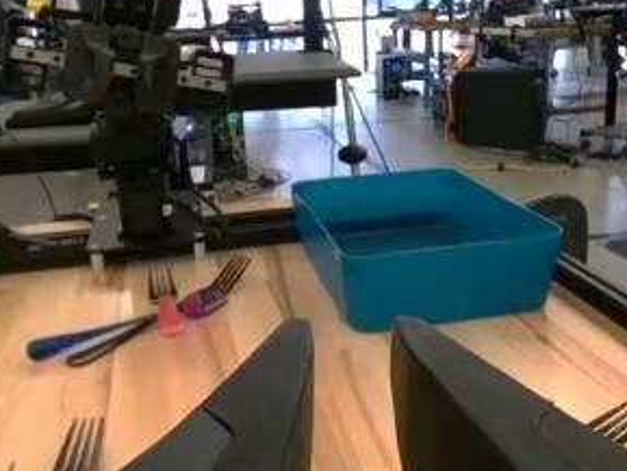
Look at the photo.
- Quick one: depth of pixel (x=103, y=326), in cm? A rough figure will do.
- 58 centimeters
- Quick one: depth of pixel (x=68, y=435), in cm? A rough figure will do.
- 44 centimeters
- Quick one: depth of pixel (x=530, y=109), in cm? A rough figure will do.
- 474 centimeters
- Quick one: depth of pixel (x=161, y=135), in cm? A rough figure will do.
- 71 centimeters
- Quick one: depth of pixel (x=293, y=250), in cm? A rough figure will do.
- 75 centimeters
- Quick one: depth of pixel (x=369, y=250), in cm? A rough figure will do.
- 73 centimeters
